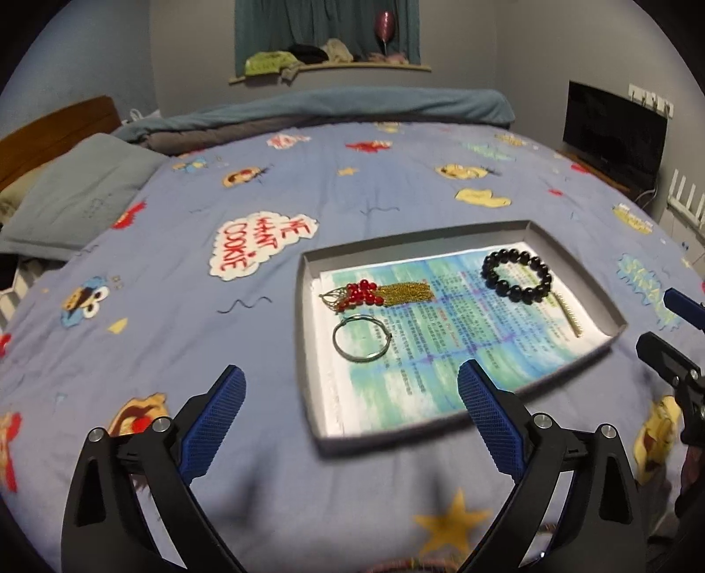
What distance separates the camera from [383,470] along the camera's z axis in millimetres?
148

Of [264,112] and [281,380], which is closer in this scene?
[281,380]

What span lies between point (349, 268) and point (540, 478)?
26.6cm

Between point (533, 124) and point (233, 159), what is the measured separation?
6.829 feet

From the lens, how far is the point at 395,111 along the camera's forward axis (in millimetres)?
929

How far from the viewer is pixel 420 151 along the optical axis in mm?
624

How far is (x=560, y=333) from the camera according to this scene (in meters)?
0.206

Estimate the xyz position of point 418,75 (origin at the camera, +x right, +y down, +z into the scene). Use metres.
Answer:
(0.550, -1.803, 1.688)

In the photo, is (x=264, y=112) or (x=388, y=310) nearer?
(x=388, y=310)

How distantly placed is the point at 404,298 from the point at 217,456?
0.216 metres

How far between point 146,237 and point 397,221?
0.438m

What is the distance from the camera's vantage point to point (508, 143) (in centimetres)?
73.9

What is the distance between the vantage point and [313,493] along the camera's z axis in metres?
0.138

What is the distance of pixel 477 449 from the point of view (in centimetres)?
14.8

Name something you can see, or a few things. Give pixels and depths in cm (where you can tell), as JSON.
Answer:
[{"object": "black bead bracelet", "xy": [517, 276]}, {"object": "grey pillow", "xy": [75, 194]}, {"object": "silver wire bangle", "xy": [362, 340]}, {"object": "pearl strand", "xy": [569, 315]}, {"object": "shallow grey tray", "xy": [304, 335], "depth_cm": 21.4}, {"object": "blue cartoon bedspread", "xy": [309, 185], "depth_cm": 48.0}]

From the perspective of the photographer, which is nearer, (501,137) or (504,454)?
(504,454)

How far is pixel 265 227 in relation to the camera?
0.373m

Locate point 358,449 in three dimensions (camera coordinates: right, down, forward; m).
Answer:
(0.004, 0.106, 0.160)
